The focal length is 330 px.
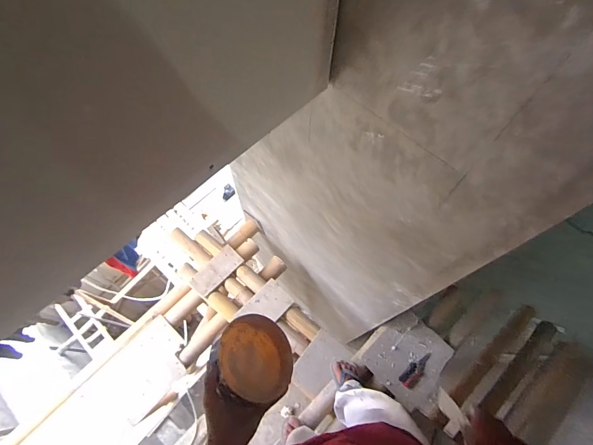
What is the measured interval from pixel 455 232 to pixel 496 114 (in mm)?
289

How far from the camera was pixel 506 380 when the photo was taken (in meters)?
1.693

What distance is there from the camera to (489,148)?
1.574 feet

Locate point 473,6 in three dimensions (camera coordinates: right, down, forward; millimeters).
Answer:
(198, -241, 373)

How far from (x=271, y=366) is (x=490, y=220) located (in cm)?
46.9

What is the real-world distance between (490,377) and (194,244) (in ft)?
5.749

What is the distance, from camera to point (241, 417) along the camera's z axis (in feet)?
1.748

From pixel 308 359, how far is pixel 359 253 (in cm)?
69.9

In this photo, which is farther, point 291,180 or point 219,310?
point 219,310

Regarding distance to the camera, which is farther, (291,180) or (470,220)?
(291,180)

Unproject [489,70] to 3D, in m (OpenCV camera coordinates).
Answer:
(0.236, -0.185, 0.407)

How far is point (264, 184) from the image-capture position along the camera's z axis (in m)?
1.353

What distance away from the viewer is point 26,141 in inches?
11.67

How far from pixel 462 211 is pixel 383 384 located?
3.628ft

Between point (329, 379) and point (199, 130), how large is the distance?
1365 millimetres

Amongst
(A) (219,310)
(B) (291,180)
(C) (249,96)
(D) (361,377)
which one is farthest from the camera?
(A) (219,310)

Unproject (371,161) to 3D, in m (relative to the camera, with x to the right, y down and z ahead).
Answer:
(0.159, -0.129, 0.707)

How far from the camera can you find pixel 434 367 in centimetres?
149.0

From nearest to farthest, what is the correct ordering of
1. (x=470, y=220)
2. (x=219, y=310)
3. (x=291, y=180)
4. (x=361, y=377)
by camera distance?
1. (x=470, y=220)
2. (x=291, y=180)
3. (x=361, y=377)
4. (x=219, y=310)

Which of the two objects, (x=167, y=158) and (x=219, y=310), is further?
(x=219, y=310)

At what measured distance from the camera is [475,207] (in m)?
0.585

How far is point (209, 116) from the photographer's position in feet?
1.570

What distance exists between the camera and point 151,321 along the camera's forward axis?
166.3cm
